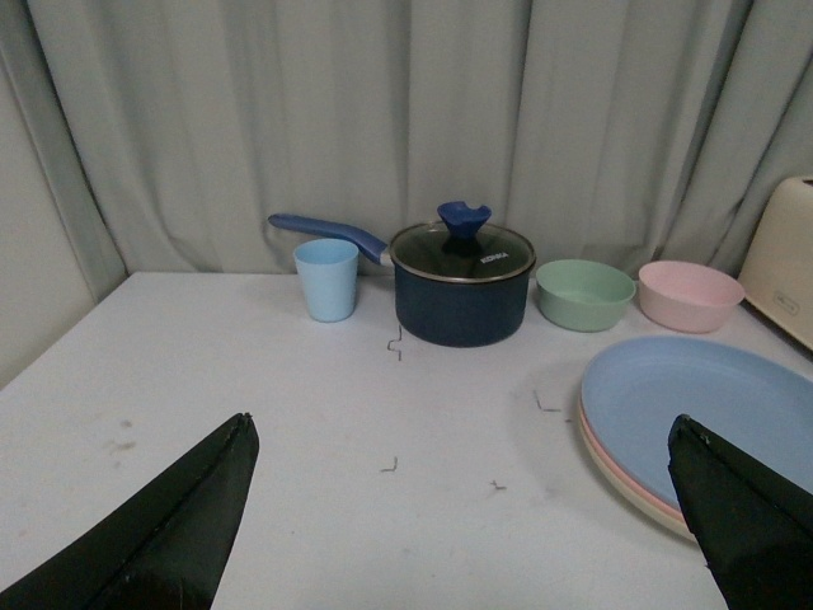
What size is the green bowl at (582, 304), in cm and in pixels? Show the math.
Real size ≈ 10.9 cm
Edges: (539, 295), (633, 295)
Size in the image = 633 - 539 = 94 px
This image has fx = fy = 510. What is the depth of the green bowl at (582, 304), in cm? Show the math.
Depth = focal length · real size / size in the image = 510 · 10.9 / 94 = 59.1 cm
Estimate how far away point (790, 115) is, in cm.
56.8
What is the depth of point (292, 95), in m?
0.570
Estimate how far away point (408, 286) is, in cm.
56.5
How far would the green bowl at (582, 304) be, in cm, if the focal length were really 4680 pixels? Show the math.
Depth = focal length · real size / size in the image = 4680 · 10.9 / 94 = 542.7 cm
